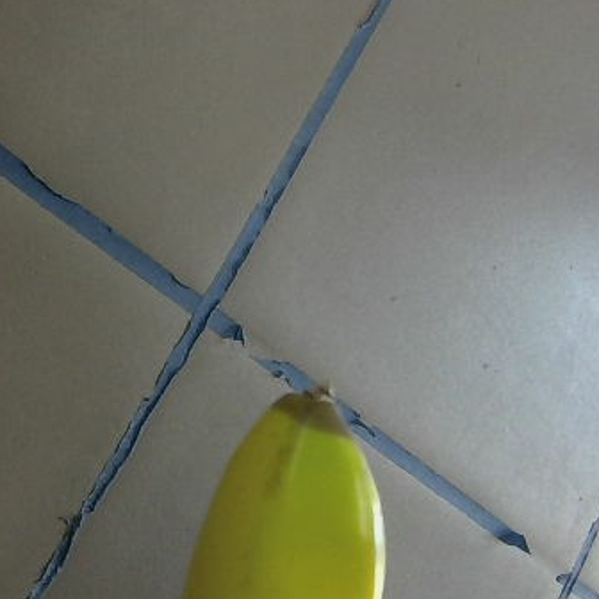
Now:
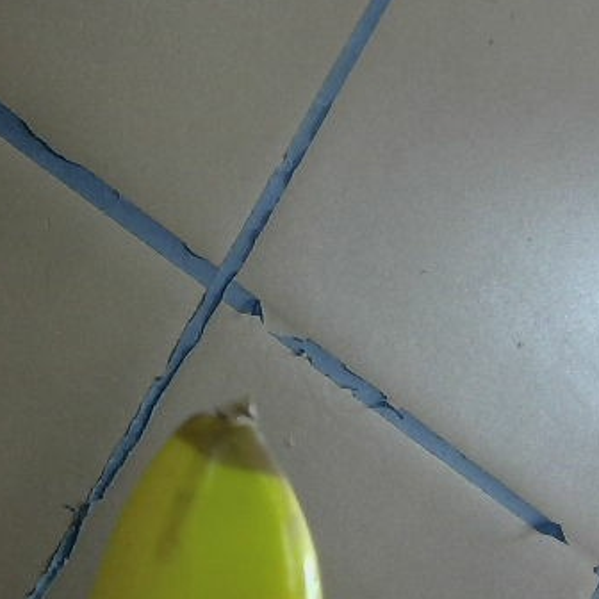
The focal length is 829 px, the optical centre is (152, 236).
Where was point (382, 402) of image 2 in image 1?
[355, 420]
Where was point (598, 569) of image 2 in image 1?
[560, 578]
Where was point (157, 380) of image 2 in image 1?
[146, 401]
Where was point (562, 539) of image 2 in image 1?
[525, 549]
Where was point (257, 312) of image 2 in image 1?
[239, 337]
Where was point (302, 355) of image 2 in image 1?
[280, 377]
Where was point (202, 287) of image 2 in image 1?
[187, 315]
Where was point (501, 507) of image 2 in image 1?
[468, 519]
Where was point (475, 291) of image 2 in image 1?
[442, 316]
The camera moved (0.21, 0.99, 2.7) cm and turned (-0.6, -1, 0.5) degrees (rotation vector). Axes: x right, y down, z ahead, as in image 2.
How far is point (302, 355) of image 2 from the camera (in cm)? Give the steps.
Same point in image 1: (280, 377)
Lens distortion: small
With the camera's turn undone = (280, 377) rotated by (0.6, 1, -0.5) degrees = (296, 367)
Parallax in y = 367 - 355 = 12 px
Pixels from centre = 367 - 236 = 131 px
Depth = (focal length * move down - pixels from centre * move ahead) / parallax = (829 * 0.99 - 131 * 2.7) / 12 = (820.71 - 353.7) / 12 = 467.01 / 12 = 38.9 cm
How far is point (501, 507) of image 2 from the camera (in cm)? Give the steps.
Same point in image 1: (468, 519)
Lens distortion: small
With the camera's turn undone = (468, 519) rotated by (0.6, 1, -0.5) degrees = (486, 508)
Parallax in x = 486 - 501 = -15 px
Pixels from centre = 486 - 152 = 334 px
Depth = (focal length * move right - pixels from centre * move ahead) / parallax = (829 * 0.21 - 334 * 2.7) / (-15) = (174.09 - 901.8) / (-15) = -727.71 / (-15) = 48.5 cm
